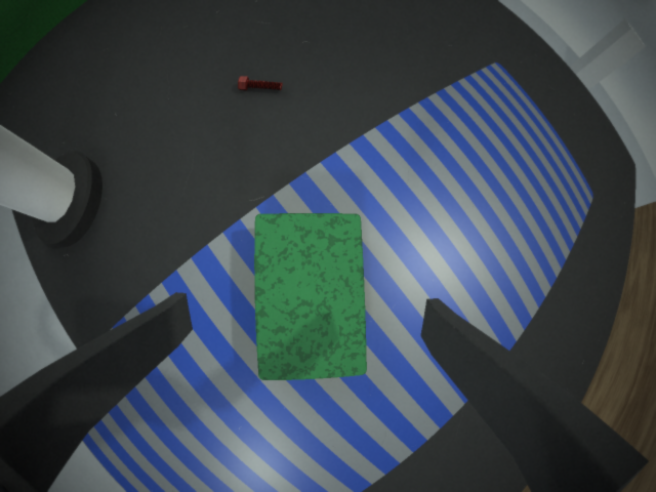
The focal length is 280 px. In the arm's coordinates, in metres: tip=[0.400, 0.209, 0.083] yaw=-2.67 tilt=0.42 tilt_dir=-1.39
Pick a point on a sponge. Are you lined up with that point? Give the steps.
Sponge: at (310, 296)
Going straight down, the gripper lands at: (299, 311)
Gap right in the picture ≈ 0.007 m
Gap up in the picture ≈ 0.009 m
Picture right, in the arm's axes = (cos(yaw), sin(yaw)) = (cos(-2.67), sin(-2.67)) = (-0.891, -0.454)
Picture up, in the arm's axes = (-sin(yaw), cos(yaw)) = (0.454, -0.891)
Move = gap right · picture right + gap up · picture up = 0.007 · (-0.891, -0.454) + 0.009 · (0.454, -0.891) = (-0.002, -0.011) m
New position = tip + move = (0.400, 0.209) + (-0.002, -0.011) = (0.398, 0.198) m
Length of the move = √((-0.002)² + (-0.011)²) = 0.011 m
Lined up (within 0.02 m)? 0.011 < 0.02, so yes
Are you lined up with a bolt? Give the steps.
Bolt: at (247, 84)
Going straight down, the gripper lands at: (299, 311)
Gap right in the picture ≈ -0.054 m
Gap up in the picture ≈ 0.191 m
Picture right, in the arm's axes = (cos(yaw), sin(yaw)) = (cos(-2.67), sin(-2.67)) = (-0.891, -0.454)
Picture up, in the arm's axes = (-sin(yaw), cos(yaw)) = (0.454, -0.891)
Move = gap right · picture right + gap up · picture up = -0.054 · (-0.891, -0.454) + 0.191 · (0.454, -0.891) = (0.135, -0.146) m
New position = tip + move = (0.400, 0.209) + (0.135, -0.146) = (0.535, 0.063) m
Length of the move = √(0.135² + (-0.146)²) = 0.199 m
Lined up (within 0.02 m)? 0.199 ≥ 0.02, so no
